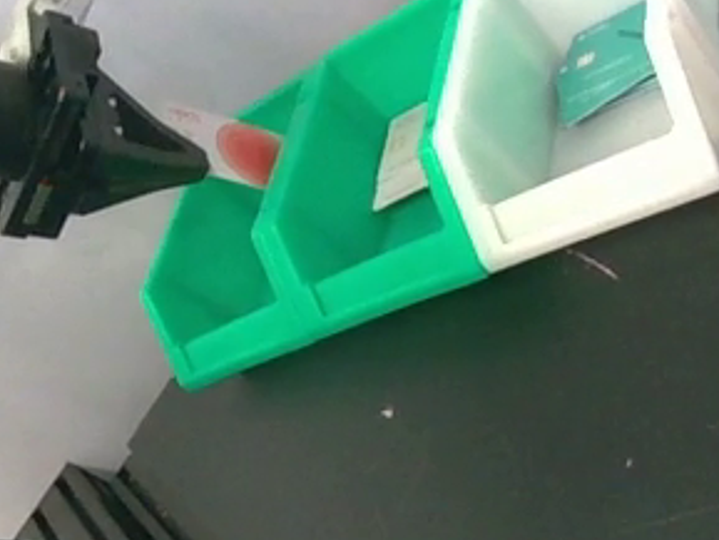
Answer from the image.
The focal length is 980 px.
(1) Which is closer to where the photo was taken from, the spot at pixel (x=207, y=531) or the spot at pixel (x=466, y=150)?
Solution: the spot at pixel (x=466, y=150)
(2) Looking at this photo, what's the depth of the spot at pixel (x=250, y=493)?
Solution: approx. 0.545m
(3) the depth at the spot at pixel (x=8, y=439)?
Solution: approx. 0.709m
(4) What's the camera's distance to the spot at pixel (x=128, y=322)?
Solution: approx. 0.737m
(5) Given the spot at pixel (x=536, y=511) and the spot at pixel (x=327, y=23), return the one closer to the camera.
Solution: the spot at pixel (x=536, y=511)
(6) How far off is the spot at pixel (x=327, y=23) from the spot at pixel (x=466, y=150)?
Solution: approx. 0.356m
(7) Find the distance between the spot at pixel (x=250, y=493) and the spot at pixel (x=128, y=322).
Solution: approx. 0.237m
